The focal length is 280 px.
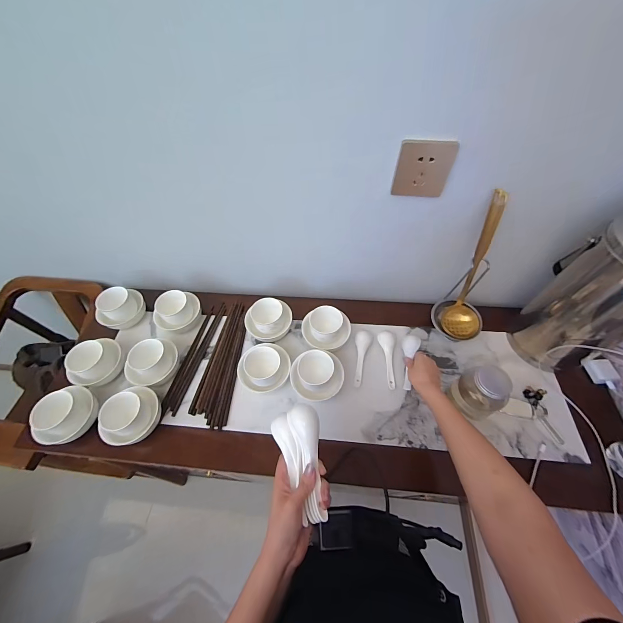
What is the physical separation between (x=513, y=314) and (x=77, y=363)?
3.207ft

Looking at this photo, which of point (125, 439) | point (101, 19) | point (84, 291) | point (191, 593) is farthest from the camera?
point (191, 593)

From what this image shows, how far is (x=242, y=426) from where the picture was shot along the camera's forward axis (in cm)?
57.8

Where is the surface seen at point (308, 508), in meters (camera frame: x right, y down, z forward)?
(-0.003, 0.254, 0.366)

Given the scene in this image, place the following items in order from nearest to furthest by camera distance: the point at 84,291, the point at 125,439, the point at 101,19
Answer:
the point at 125,439 < the point at 101,19 < the point at 84,291

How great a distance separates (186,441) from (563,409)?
30.28 inches

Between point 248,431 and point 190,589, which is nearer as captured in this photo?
point 248,431

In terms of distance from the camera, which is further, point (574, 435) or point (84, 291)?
point (84, 291)

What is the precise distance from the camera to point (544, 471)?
54.3cm

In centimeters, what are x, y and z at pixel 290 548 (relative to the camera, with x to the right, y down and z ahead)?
(-2.5, 28.1, 33.6)

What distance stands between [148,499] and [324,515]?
2.21 meters

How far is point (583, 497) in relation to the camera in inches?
19.49

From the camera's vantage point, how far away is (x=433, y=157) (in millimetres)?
450

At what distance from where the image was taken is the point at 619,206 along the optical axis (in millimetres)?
499

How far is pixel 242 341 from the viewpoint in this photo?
0.68m

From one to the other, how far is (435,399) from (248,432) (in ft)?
1.18

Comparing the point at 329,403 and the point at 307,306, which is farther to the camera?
the point at 307,306

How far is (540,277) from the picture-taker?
614 millimetres

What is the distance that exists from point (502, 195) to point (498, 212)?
0.092 ft

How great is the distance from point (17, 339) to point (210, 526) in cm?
162.1

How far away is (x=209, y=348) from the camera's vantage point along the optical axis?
676 millimetres

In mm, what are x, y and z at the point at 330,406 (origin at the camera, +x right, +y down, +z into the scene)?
(40, 196, 582)

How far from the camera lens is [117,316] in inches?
26.96
